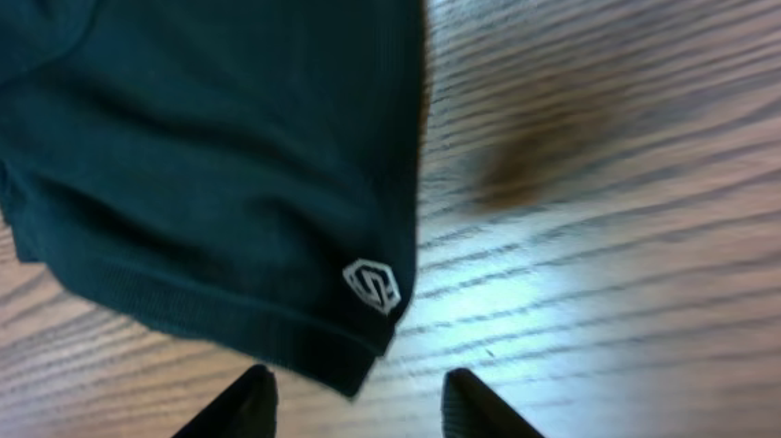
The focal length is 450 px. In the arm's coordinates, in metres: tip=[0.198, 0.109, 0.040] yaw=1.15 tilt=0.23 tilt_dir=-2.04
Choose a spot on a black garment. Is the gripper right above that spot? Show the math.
Black garment: at (189, 112)
Going straight down, the gripper lands at: (390, 289)
Gap right in the image ≈ -0.061 m
Gap up in the image ≈ 0.048 m
Image right, in the arm's axes = (cos(yaw), sin(yaw)) = (cos(1.15), sin(1.15)) = (0.408, 0.913)
Image up, in the arm's axes = (-sin(yaw), cos(yaw)) = (-0.913, 0.408)
Move = gap right · image right + gap up · image up = -0.061 · (0.408, 0.913) + 0.048 · (-0.913, 0.408) = (-0.069, -0.036) m
New position = tip + move = (0.198, 0.109) + (-0.069, -0.036) = (0.129, 0.073) m
Distance to move = √((-0.069)² + (-0.036)²) = 0.078 m
Lined up (within 0.02 m)? 0.078 ≥ 0.02, so no
